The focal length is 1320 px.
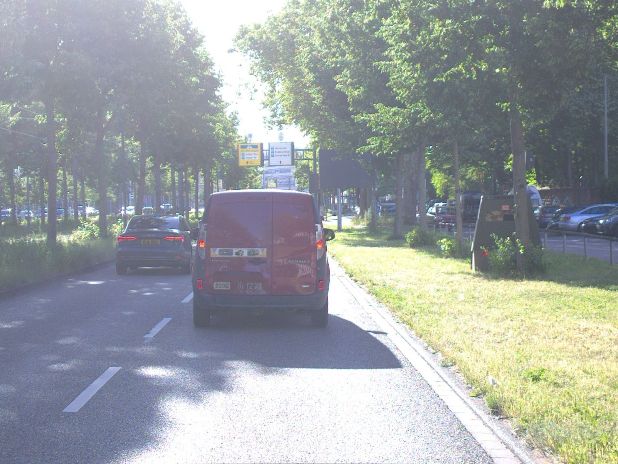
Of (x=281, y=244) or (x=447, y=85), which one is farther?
(x=447, y=85)

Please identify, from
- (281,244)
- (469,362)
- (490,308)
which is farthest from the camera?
(490,308)

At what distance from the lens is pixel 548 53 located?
24047mm

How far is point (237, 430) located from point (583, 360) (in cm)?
494

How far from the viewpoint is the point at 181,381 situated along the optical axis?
11941 mm

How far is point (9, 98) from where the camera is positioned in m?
24.8

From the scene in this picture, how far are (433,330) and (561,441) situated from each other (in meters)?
7.68

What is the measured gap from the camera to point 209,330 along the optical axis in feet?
53.6

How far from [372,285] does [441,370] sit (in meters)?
13.5

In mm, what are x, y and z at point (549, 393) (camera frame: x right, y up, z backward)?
(1887, -1254, -10424)

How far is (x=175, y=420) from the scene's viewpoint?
31.9ft

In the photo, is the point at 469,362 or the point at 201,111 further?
the point at 201,111

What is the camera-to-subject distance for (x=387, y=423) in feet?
31.7

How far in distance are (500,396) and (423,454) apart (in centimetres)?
210

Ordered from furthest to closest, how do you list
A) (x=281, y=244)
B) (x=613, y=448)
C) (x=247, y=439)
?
(x=281, y=244), (x=247, y=439), (x=613, y=448)

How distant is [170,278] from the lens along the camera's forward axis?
2913 cm

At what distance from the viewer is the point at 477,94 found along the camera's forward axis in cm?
3426

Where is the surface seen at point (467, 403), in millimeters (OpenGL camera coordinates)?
(1293, -1391, -10809)

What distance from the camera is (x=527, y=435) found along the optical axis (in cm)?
881

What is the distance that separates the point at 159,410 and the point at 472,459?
112 inches

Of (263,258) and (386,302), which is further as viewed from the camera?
(386,302)

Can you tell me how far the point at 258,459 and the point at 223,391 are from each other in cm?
324

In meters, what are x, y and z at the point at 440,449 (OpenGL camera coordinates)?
(0.86, -1.41, -8.63)
